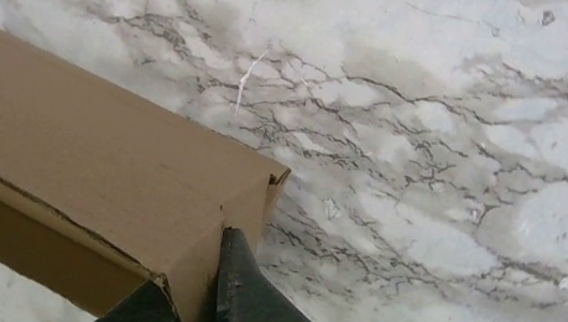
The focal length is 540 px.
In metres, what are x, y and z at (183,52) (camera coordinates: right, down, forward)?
(-0.057, -0.060, 0.298)

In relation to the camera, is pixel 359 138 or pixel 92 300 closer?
pixel 92 300

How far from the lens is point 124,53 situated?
0.301 meters

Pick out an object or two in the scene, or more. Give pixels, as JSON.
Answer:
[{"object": "cardboard", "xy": [45, 136]}]

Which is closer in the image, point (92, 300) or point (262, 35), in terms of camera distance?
point (92, 300)

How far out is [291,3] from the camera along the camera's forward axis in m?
0.294

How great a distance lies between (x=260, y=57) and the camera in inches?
11.59

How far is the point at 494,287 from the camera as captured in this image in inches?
11.10

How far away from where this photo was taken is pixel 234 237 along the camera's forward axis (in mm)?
131

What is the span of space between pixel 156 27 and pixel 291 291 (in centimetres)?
16.4

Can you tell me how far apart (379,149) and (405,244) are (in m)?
0.052

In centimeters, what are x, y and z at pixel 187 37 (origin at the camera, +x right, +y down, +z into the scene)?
(-5.4, -6.9, 29.8)

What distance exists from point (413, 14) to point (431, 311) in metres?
0.155

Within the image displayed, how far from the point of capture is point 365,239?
0.288 meters

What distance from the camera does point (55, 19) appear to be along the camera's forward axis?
12.00 inches

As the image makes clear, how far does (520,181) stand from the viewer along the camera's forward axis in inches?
11.11

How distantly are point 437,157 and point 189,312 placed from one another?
0.221 metres
